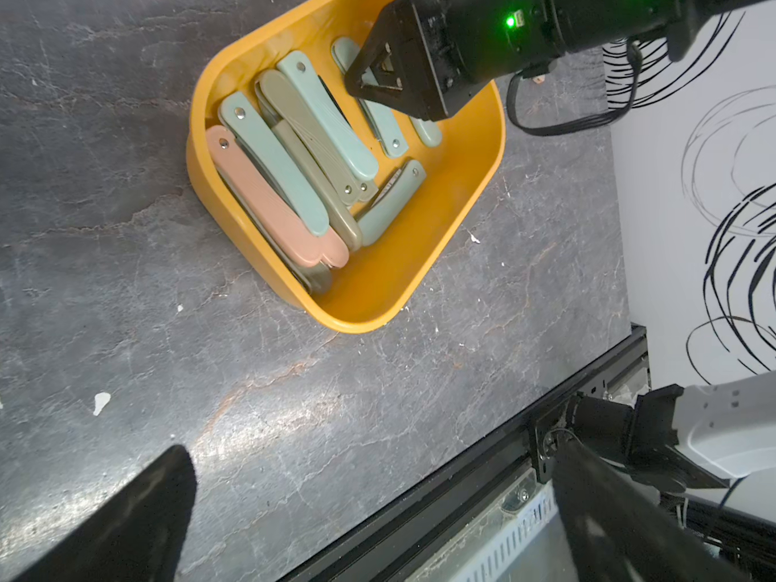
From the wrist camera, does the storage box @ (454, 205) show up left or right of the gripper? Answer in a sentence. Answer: With the gripper as reference, the storage box @ (454, 205) sits to the right.
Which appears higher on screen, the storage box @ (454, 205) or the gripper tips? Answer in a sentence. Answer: The storage box @ (454, 205) is higher in the photo.
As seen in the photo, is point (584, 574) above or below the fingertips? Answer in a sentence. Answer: Point (584, 574) appears below the fingertips in the photo.
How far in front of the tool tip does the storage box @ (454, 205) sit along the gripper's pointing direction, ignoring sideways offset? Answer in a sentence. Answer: The gripper's remaining advance to be level with the storage box @ (454, 205) is 20.3 cm.
